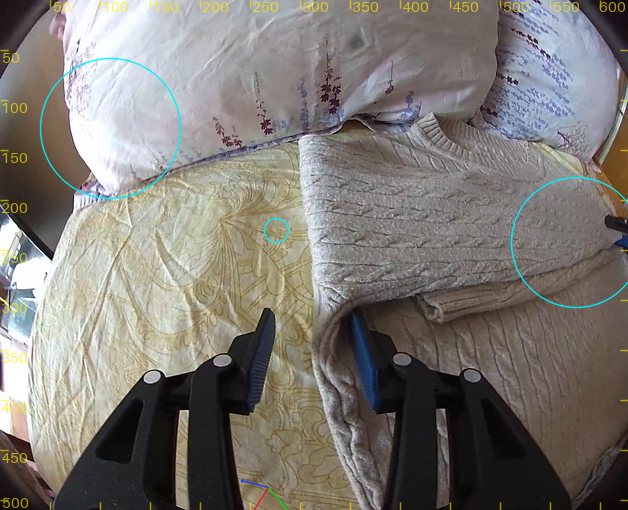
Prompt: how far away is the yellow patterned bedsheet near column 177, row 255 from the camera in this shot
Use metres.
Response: 0.165m, roughly.

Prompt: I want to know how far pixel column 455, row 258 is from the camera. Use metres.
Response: Estimated at 0.128m.

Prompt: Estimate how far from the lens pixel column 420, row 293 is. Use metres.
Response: 0.124m from the camera.

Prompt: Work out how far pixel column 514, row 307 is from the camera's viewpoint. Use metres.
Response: The camera is 0.118m from pixel column 514, row 307.

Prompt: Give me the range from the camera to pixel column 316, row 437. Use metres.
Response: Roughly 0.098m.

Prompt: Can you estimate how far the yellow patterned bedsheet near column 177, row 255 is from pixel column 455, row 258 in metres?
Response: Estimated: 0.194m.

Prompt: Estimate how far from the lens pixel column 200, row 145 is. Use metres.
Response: 0.190m or so.

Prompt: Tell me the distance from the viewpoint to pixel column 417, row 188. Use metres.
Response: I'd estimate 0.166m.

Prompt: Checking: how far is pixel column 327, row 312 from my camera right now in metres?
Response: Its depth is about 0.116m.

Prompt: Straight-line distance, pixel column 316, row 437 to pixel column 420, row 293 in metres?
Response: About 0.096m, straight-line.

